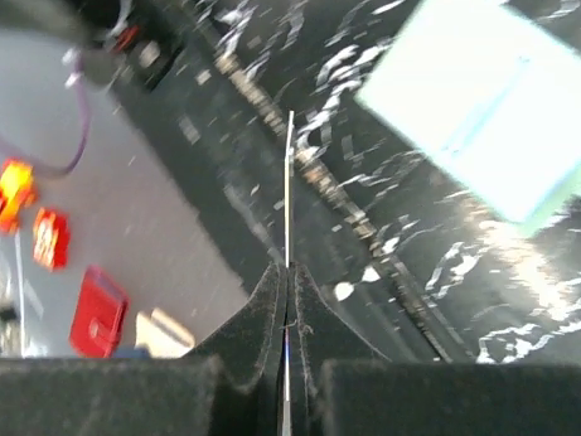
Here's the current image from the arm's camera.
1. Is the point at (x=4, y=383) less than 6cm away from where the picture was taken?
yep
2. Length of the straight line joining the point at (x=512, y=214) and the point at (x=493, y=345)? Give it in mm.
94
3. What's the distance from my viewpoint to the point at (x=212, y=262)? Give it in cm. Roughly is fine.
49
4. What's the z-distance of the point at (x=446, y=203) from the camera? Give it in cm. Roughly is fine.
35
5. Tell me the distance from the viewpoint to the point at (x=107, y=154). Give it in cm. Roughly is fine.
56
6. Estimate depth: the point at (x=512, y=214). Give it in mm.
317
